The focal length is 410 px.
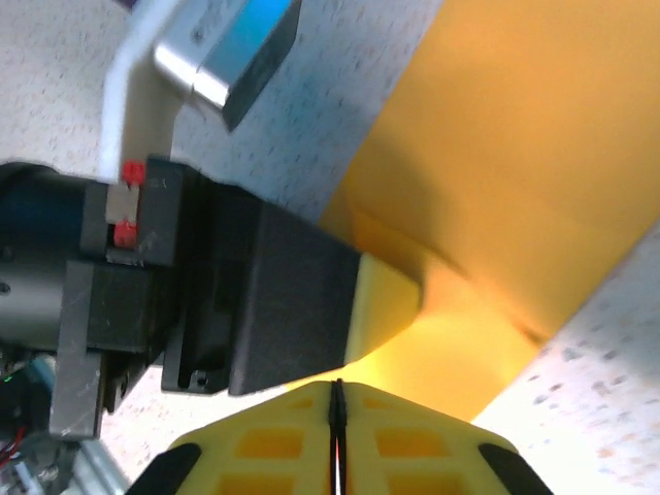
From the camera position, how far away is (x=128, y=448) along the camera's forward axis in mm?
277

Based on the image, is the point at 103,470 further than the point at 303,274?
Yes

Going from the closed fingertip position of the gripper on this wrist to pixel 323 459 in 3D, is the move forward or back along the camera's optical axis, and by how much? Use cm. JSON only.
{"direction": "back", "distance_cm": 3.4}

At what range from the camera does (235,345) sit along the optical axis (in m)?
0.119

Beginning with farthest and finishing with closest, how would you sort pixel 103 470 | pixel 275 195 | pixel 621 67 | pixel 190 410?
pixel 103 470 > pixel 190 410 > pixel 275 195 > pixel 621 67

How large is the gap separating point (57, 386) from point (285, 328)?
0.056 meters

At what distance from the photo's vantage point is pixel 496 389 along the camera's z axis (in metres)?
0.138

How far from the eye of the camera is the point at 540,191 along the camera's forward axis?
0.129 m

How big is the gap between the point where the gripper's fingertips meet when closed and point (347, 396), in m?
0.014

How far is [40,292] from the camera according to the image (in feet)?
0.345

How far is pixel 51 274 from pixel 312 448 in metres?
0.086

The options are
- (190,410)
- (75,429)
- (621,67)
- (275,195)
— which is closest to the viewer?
(75,429)

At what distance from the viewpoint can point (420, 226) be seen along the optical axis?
0.153 m

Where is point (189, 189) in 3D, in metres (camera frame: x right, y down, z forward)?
(-0.034, -0.015, 0.096)

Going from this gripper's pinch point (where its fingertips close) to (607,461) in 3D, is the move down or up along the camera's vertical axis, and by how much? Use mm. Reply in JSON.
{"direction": "down", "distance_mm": 29}

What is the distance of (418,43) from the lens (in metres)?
0.152

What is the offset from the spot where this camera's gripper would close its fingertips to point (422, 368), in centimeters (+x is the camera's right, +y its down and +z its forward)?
(3.3, 1.0, 6.0)

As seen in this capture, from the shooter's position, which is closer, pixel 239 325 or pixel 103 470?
pixel 239 325

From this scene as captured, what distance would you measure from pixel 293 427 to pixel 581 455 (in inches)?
4.15

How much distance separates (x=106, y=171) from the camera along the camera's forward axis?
107mm

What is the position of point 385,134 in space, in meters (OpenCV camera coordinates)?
(0.021, -0.047, 0.161)

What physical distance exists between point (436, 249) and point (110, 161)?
0.358ft

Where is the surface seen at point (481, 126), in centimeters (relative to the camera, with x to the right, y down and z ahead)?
(5.2, -4.4, 13.9)

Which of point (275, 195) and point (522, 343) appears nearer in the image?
point (522, 343)

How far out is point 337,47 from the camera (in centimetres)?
17.3

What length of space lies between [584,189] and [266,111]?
14.1cm
